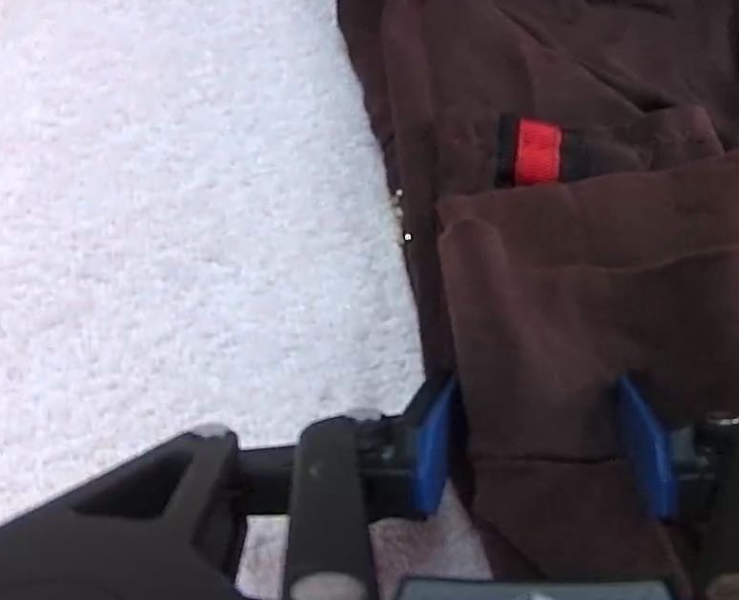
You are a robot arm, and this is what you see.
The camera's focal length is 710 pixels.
Q1. Would the point at <378, 34> be more than 320 mm from the camera in this shot? True or false?
A1. False.

Q2. Say the depth of the point at <466, 549>.
A2. 151 mm.

Q3. Can you tell how far the point at <647, 214> is from the camera?
A3. 168 mm.

Q4. Give me the range from the camera to the point at <251, 263>.
A4. 185 mm.

Q5. How far away from the viewer does the point at <474, 378> sit?
A5. 150 mm.

Q6. Need depth of the point at <204, 511> from the camera.
A6. 78 mm.

